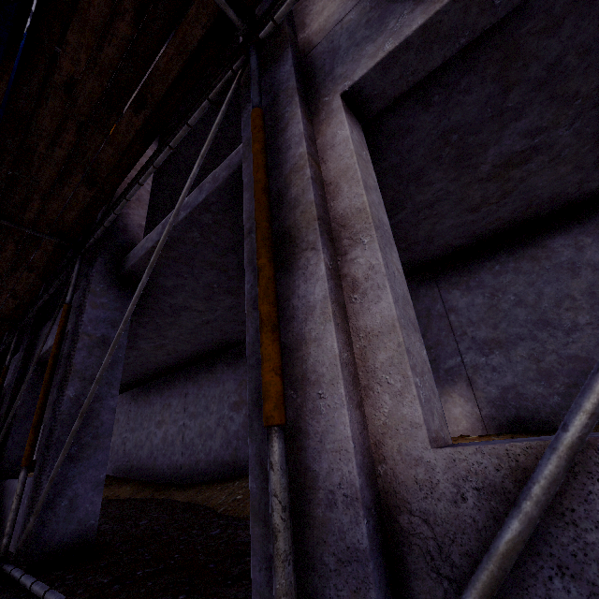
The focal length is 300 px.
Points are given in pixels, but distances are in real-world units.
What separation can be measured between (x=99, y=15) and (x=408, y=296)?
315 centimetres

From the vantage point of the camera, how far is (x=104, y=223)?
412cm

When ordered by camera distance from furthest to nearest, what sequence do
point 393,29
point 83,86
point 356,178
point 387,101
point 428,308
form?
point 428,308 > point 83,86 > point 387,101 > point 393,29 > point 356,178

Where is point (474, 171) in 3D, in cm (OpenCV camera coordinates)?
(201, -147, 345)

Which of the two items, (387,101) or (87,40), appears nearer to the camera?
(387,101)

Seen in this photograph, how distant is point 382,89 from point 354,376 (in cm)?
196

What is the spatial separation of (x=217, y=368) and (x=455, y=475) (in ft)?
27.5

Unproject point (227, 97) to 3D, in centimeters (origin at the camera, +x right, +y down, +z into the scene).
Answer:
(-63, -178, 264)

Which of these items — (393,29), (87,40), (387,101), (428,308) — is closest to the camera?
(393,29)

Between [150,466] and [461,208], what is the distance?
36.6 ft

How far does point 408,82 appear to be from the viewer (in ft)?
6.71

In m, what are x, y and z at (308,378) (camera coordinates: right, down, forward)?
(0.04, 0.37, 1.39)

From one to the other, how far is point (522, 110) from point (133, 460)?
1325 centimetres

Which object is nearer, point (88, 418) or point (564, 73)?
point (564, 73)

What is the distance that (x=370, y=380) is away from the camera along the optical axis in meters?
1.35

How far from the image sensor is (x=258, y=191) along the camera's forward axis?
173 centimetres

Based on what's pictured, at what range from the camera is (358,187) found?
172 cm

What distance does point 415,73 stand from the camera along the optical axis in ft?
6.55

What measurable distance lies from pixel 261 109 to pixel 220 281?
11.1ft

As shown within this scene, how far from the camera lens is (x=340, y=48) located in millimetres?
2225

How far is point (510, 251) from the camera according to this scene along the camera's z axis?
15.4 ft

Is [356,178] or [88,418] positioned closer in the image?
[356,178]

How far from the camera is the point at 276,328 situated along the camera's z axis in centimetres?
138
